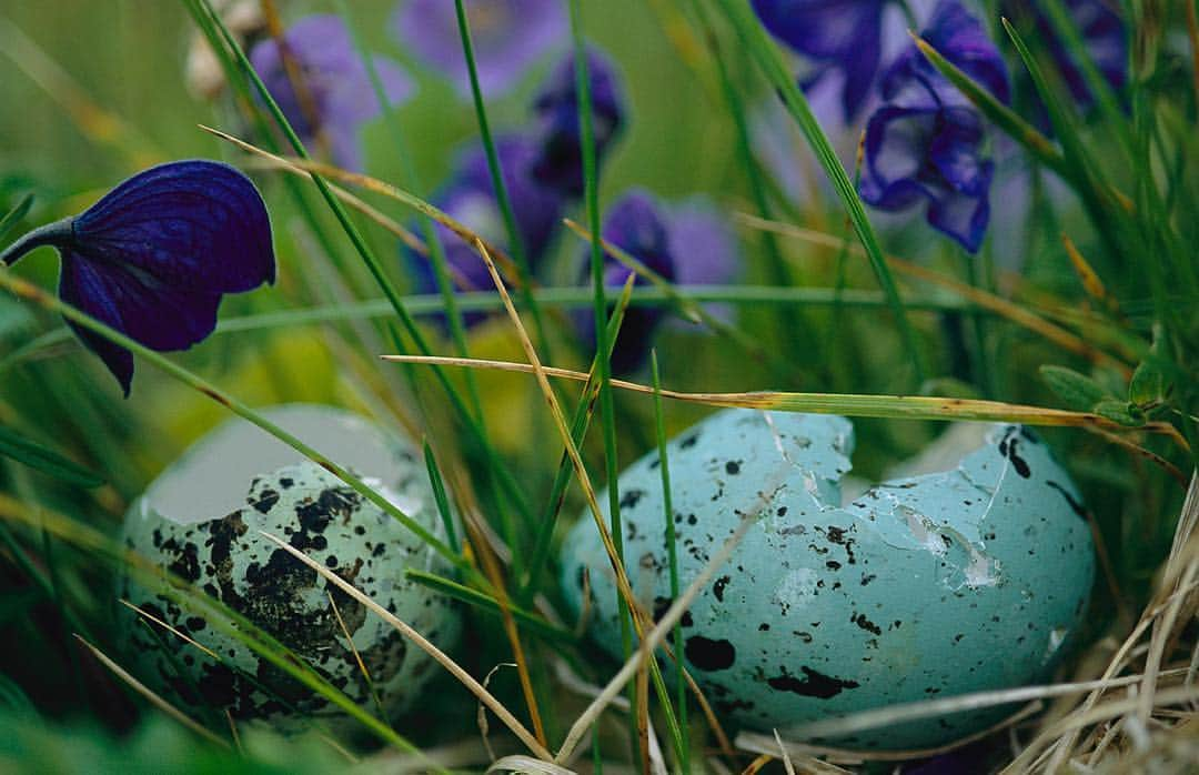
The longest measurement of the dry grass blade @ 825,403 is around 0.106 m.
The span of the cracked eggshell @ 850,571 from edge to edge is 0.043 m.
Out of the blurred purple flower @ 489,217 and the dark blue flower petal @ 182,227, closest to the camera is the dark blue flower petal.
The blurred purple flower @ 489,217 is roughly 0.023 m across.
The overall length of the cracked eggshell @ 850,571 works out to 0.070 m.
